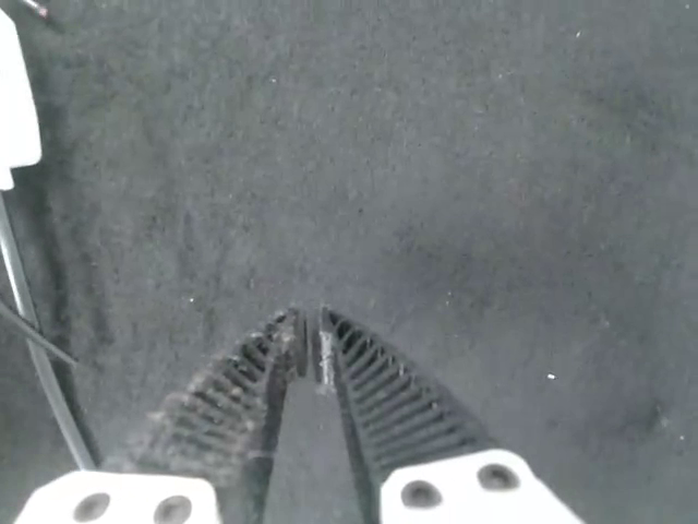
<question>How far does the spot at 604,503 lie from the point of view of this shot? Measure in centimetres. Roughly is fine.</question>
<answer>I'd say 20 cm.</answer>
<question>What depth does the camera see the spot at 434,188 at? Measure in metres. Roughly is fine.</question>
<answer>Approximately 0.18 m.</answer>
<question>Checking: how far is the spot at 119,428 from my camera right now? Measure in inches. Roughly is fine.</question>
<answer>Roughly 7 in.</answer>
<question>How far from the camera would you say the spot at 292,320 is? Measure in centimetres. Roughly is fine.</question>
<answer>12 cm or so.</answer>
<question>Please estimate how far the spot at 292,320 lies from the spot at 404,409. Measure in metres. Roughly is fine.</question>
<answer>Approximately 0.04 m.</answer>
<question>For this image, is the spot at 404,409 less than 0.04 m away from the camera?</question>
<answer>no</answer>
